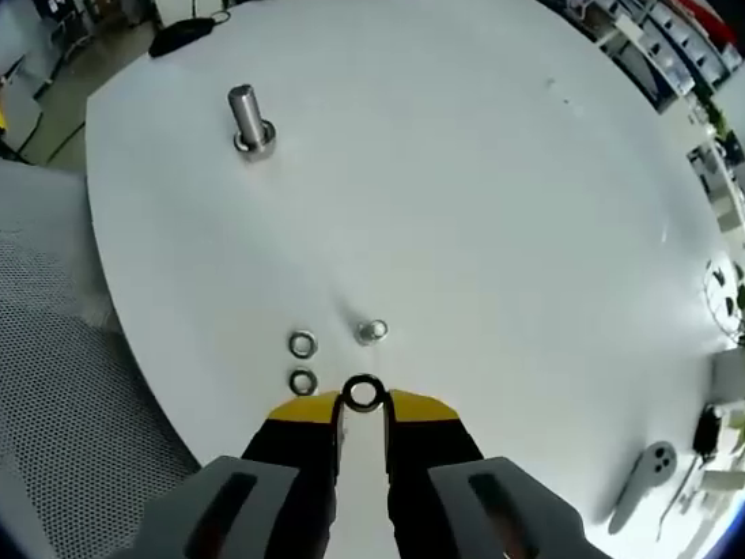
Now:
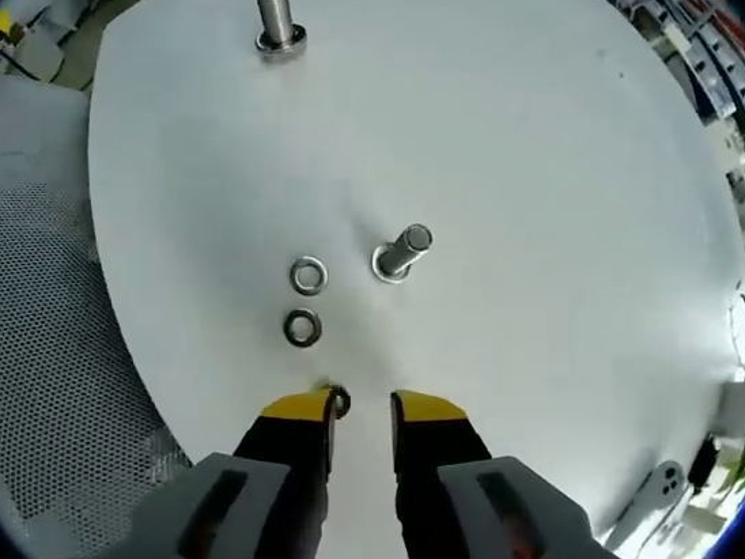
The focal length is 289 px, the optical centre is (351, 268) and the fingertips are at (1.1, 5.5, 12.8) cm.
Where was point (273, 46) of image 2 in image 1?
[250, 147]
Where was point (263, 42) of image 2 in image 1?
[240, 143]
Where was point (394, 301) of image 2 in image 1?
[374, 355]
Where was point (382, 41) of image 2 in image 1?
[343, 126]
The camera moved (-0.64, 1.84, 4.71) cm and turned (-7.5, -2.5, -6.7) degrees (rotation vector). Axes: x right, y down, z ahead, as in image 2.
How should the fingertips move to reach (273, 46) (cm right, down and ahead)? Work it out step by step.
Same point in image 1: (250, 147)
Lens distortion: too large to triangulate
Estimated depth ≈ 14.9 cm
Right of the camera ≈ -5.3 cm
Down from the camera ≈ -15.1 cm
From the fingertips = (right, down, depth) - fingertips = (-5.3, -15.1, 14.9) - (1.1, 5.5, 12.8) = (-6.4, -20.6, 2.1) cm
Between the fingers? no
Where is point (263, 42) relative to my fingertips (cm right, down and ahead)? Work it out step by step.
Same point in image 1: (240, 143)
Lens distortion: too large to triangulate
Estimated depth ≈ 14.8 cm
Right of the camera ≈ -6.1 cm
Down from the camera ≈ -15.7 cm
From the fingertips = (right, down, depth) - fingertips = (-6.1, -15.7, 14.8) - (1.1, 5.5, 12.8) = (-7.2, -21.2, 2.0) cm
Between the fingers? no
